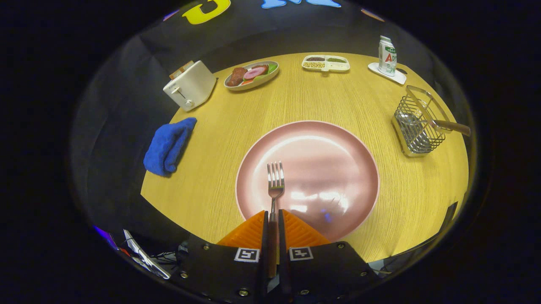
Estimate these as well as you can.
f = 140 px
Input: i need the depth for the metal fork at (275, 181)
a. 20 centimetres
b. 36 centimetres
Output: a.
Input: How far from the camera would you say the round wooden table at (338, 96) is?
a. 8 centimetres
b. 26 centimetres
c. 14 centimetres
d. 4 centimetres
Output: b.
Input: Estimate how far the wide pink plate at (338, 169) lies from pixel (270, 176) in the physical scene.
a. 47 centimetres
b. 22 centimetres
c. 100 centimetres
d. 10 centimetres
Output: d.
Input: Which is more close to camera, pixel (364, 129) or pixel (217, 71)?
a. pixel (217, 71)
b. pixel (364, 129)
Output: b.
